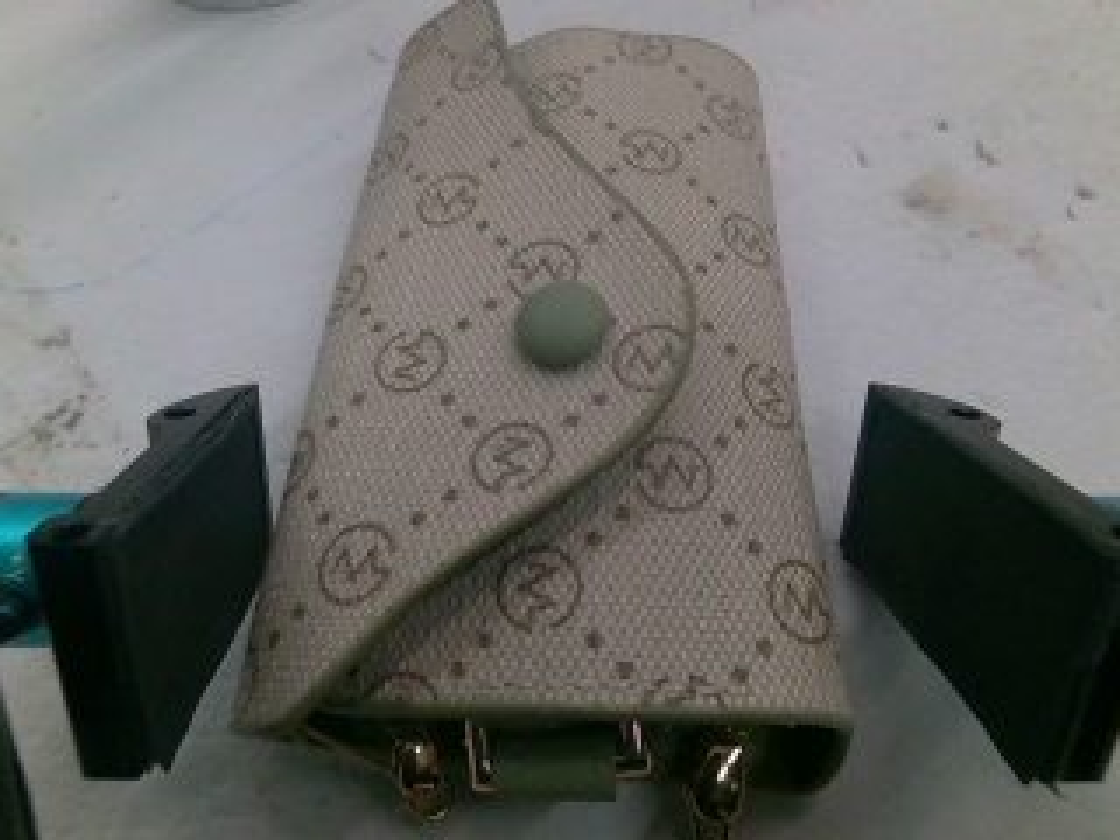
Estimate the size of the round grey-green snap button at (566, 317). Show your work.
Real size ~ 1.0 cm
Opposite edges: (543, 364), (582, 286)
Size in the image = sqrt((582 - 543)**2 + (364 - 286)**2) = 87 px
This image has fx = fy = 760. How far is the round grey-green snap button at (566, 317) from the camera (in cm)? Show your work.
Distance from the camera = focal length * real size / size in the image = 760 * 1.0 / 87 = 8.7 cm
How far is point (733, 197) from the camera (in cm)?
10.6
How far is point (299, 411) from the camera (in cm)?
12.0
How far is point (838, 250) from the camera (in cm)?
12.6
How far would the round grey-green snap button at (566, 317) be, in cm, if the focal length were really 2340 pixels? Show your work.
Distance from the camera = focal length * real size / size in the image = 2340 * 1.0 / 87 = 26.9 cm
